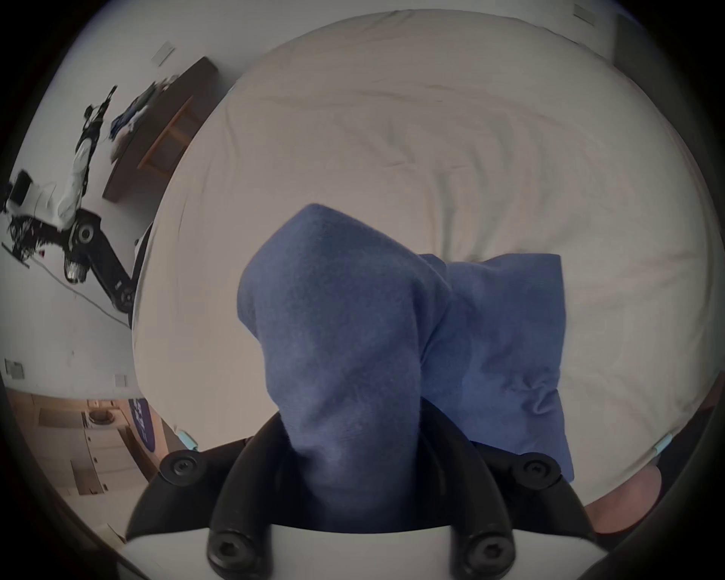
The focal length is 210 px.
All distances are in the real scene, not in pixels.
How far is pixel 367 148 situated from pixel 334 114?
10.3 centimetres

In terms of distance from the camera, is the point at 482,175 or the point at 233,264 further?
the point at 233,264

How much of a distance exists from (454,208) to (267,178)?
217 mm

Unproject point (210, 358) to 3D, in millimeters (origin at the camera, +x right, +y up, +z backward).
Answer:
(-185, -81, -210)

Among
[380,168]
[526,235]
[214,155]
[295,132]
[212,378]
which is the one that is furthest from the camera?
[214,155]

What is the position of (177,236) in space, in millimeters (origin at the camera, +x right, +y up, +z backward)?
(-331, 97, -282)

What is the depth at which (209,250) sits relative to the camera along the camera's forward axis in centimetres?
23.5

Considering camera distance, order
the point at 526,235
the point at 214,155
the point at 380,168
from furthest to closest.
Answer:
the point at 214,155
the point at 380,168
the point at 526,235

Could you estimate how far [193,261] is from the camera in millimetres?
245

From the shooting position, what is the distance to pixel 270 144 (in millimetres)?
247

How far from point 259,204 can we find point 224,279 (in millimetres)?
96

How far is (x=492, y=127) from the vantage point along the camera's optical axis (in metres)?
0.16

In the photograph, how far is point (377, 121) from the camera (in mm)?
198

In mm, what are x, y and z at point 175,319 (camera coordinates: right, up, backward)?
(-286, -44, -245)

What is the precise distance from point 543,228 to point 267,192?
0.28 metres

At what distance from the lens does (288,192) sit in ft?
0.69

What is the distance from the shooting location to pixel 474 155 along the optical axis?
0.16m

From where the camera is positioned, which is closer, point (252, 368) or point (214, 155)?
point (252, 368)

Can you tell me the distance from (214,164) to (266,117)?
5.12 inches

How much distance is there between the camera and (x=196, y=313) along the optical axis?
0.23 m

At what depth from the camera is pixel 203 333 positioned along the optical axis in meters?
0.22

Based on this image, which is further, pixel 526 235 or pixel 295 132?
pixel 295 132

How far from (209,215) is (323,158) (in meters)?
0.20
